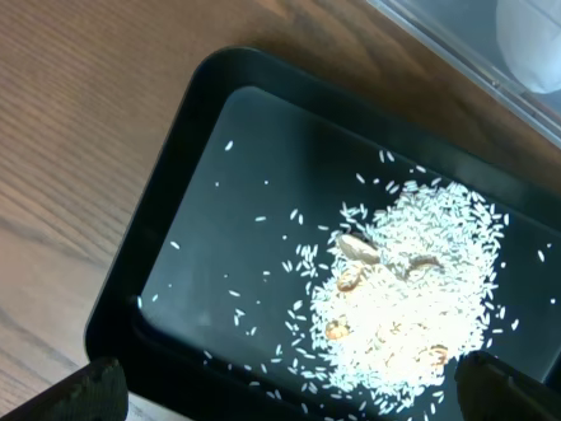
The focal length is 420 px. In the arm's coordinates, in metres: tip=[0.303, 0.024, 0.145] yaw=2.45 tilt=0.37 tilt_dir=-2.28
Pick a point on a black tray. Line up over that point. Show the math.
Black tray: at (305, 135)
Spot straight below the gripper: (284, 263)
Offset right in the image ≈ 0.013 m
Offset up in the image ≈ 0.076 m
Image right, in the arm's axes = (cos(yaw), sin(yaw)) = (cos(2.45), sin(2.45)) = (-0.770, 0.638)
Image up, in the arm's axes = (-sin(yaw), cos(yaw)) = (-0.638, -0.770)
Move = offset right · image right + offset up · image up = 0.013 · (-0.770, 0.638) + 0.076 · (-0.638, -0.770) = (-0.058, -0.050) m
New position = tip + move = (0.303, 0.024) + (-0.058, -0.050) = (0.245, -0.026) m
Length of the move = √((-0.058)² + (-0.050)²) = 0.077 m
Lined up to begin with (within 0.02 m)? 0.077 ≥ 0.02, so no
